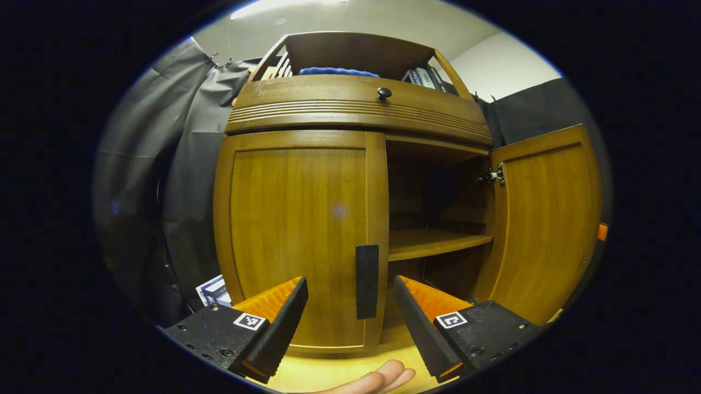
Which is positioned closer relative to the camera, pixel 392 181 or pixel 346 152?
pixel 346 152

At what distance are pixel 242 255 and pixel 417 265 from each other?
669 mm

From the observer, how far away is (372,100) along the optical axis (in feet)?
0.848

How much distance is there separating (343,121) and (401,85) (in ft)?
0.581

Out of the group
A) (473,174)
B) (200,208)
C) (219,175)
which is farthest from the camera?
(200,208)

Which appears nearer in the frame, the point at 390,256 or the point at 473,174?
the point at 390,256

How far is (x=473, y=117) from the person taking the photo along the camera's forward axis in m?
0.286

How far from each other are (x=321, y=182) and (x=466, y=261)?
0.455 meters

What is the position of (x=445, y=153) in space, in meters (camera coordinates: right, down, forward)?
(0.209, -0.116, 0.330)

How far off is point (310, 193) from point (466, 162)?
0.411 meters

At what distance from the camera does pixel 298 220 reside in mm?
235

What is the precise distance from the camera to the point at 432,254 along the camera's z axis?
0.273 meters

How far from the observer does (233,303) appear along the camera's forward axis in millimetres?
210

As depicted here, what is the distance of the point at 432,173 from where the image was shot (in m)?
0.569

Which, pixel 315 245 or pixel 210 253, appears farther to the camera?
pixel 210 253

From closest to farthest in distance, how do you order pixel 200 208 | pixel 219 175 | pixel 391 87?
pixel 219 175 → pixel 391 87 → pixel 200 208

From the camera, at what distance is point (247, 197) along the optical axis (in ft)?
0.741

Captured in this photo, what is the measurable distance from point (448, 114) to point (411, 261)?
2.047 ft

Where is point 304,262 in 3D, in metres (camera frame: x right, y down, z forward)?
(-0.066, 0.102, 0.232)

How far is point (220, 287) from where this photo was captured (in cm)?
26.0

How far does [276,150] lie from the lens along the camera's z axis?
0.767ft

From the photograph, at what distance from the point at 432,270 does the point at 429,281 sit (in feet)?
0.225

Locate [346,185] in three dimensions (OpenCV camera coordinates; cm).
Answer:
(-0.4, -2.4, 24.5)
